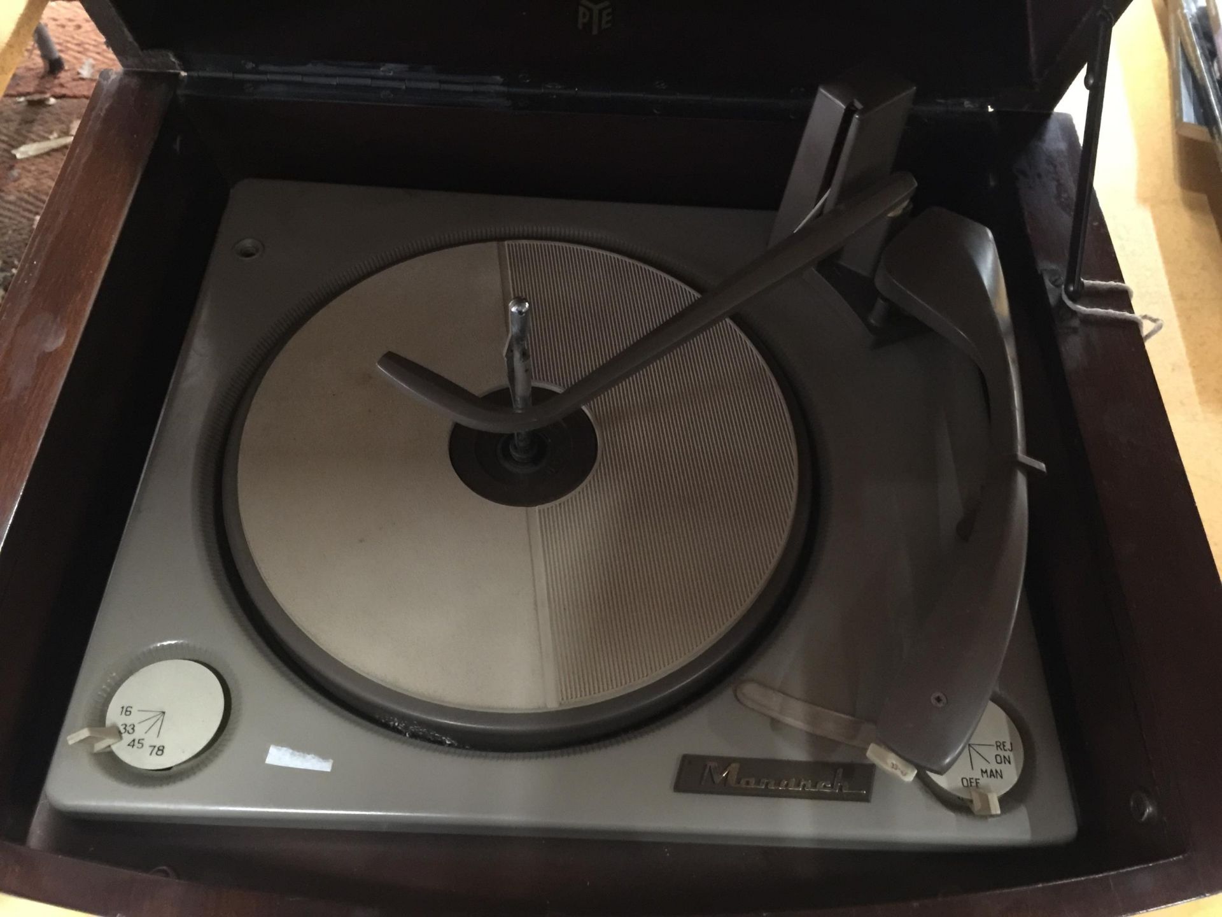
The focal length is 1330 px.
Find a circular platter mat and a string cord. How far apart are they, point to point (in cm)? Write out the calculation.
Circular platter mat: pixel (487, 564), depth ~ 48.2 cm
String cord: pixel (1114, 312), depth ~ 50.3 cm
Gap in the image plane ~ 25.3 cm
Depth gap = 50.3 - 48.2 = 2.1 cm
Total distance = sqrt(gap in the image plane**2 + depth gap**2) = sqrt(25.3**2 + 2.1**2) = 25.4 cm
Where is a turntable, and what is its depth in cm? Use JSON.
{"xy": [582, 527], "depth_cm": 49.2}
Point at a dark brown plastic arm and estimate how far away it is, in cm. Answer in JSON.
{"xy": [993, 546], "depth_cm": 44.6}
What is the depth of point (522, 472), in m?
0.504
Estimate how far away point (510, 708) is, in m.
0.458
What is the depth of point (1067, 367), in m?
0.496
